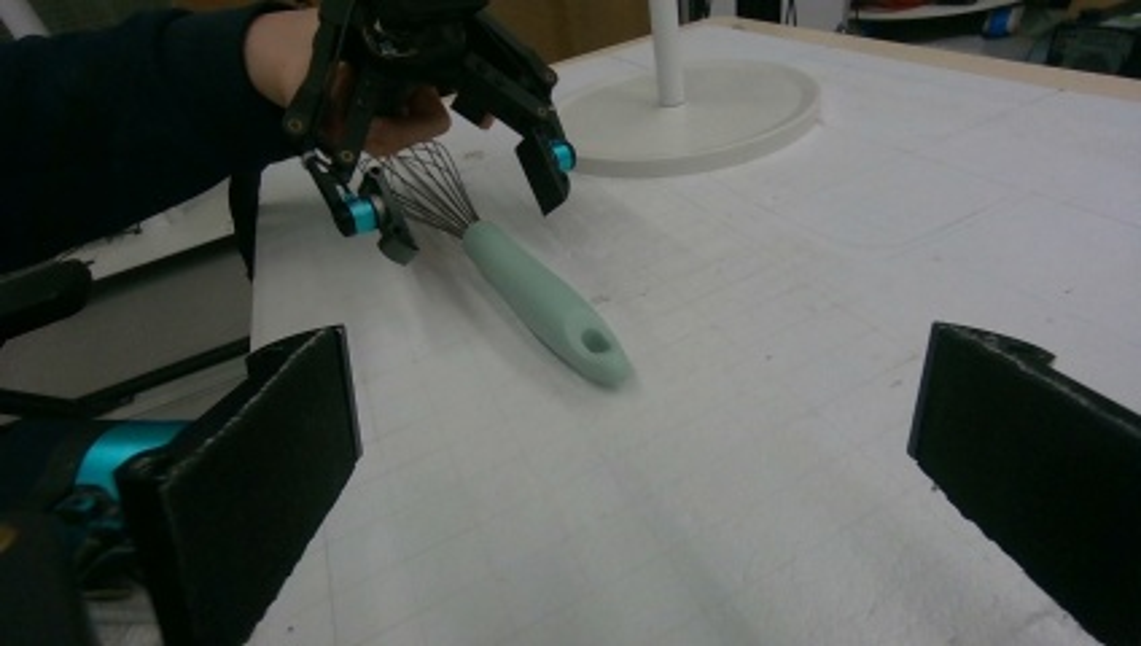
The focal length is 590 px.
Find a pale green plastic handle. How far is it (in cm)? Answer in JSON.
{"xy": [561, 316], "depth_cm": 23.2}
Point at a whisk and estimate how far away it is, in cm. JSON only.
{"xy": [418, 178], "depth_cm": 43.0}
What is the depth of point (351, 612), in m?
0.170
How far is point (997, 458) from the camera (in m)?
0.075
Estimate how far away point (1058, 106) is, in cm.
34.3
